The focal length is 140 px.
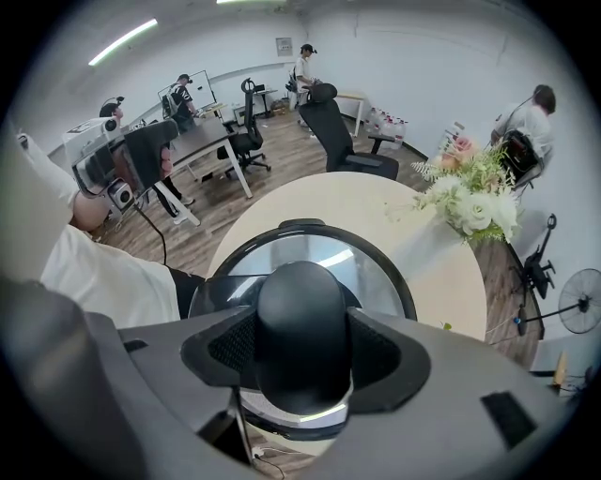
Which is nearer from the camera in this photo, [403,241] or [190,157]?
[403,241]

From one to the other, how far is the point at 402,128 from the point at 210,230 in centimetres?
327.1

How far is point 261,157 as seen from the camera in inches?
80.03

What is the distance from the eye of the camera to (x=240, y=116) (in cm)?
286.6

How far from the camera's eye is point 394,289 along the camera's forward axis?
128 mm

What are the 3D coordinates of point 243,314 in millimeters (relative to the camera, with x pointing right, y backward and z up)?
(-43, -89, -54)

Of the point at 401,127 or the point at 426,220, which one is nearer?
the point at 426,220

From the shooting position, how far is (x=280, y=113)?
3298mm

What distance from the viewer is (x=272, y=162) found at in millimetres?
1935

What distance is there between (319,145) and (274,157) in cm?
79.6

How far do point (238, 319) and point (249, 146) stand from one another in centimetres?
193.2

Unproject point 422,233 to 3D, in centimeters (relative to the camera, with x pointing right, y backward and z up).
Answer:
(42.4, -41.8, 1.8)

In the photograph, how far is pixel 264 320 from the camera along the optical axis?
0.298 ft

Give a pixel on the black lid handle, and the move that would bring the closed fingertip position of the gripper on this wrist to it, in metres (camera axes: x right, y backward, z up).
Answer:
(301, 319), offset (0.006, 0.016, -0.003)

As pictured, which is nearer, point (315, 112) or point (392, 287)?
point (392, 287)

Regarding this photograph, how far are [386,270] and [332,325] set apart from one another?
8.5 centimetres

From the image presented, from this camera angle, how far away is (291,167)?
184.3 cm

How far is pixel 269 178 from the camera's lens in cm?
175.0
